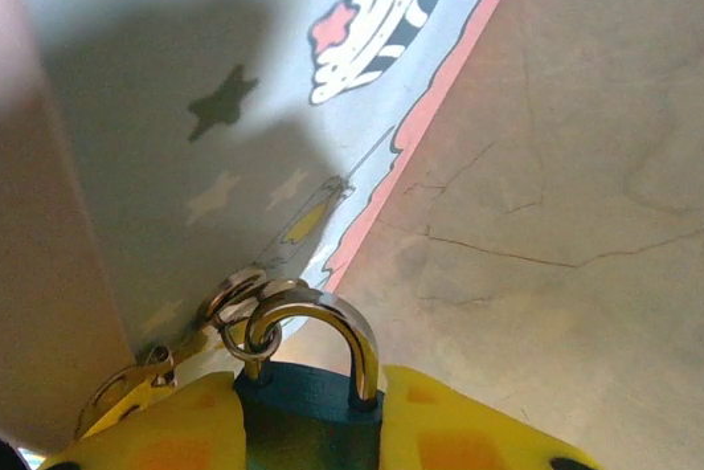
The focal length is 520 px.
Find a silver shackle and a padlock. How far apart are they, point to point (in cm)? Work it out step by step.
Silver shackle: pixel (298, 302), depth ≈ 7.8 cm
Padlock: pixel (312, 421), depth ≈ 7.7 cm
Offset across the image ≈ 1.8 cm
Depth offset = 7.8 - 7.7 = 0.1 cm
Straight-line distance = sqrt(offset across the image^2 + depth offset^2) = sqrt(1.8^2 + 0.1^2) = 1.8 cm
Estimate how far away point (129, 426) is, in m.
0.072
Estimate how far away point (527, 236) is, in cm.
8.7
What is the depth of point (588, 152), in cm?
7.1
